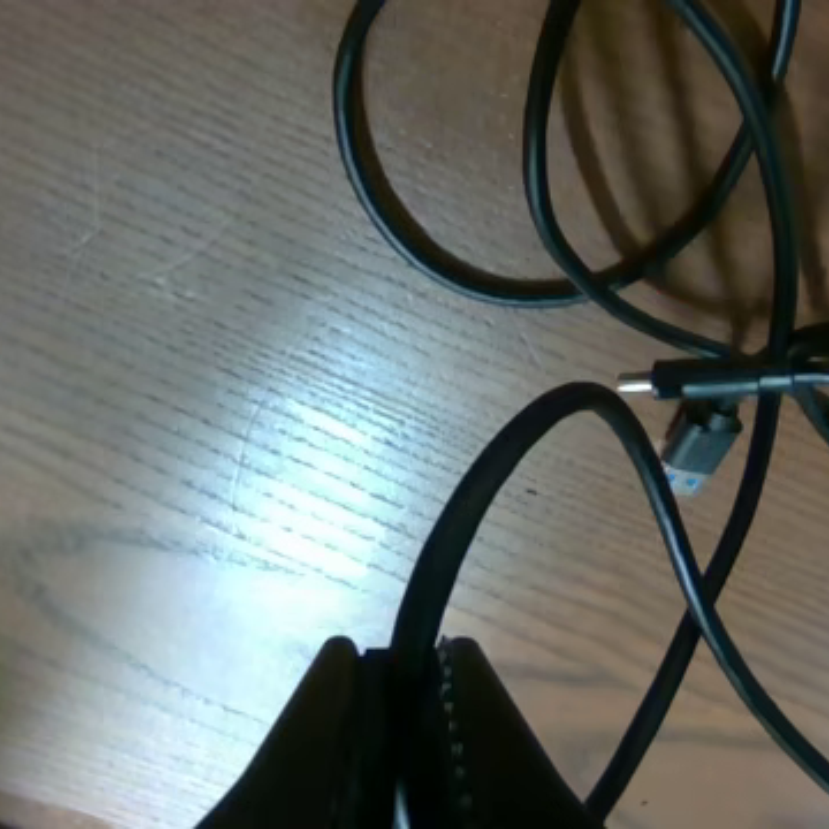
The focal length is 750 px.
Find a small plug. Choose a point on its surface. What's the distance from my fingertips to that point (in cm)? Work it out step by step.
Where the fingertips would meet: at (396, 681), depth ≈ 9.5 cm
Small plug: at (703, 429), depth ≈ 19.3 cm
Ahead = object depth - fingertip depth = 19.3 - 9.5 = 9.8 cm
Right of the fingertips ≈ 7.8 cm
Down from the fingertips ≈ -3.0 cm
Distance = √(ahead² + right² + down²) = √(9.8² + 7.8² + (-3.0)²) = 12.9 cm
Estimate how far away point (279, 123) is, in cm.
17.2
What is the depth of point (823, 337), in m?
0.185
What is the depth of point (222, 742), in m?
0.280
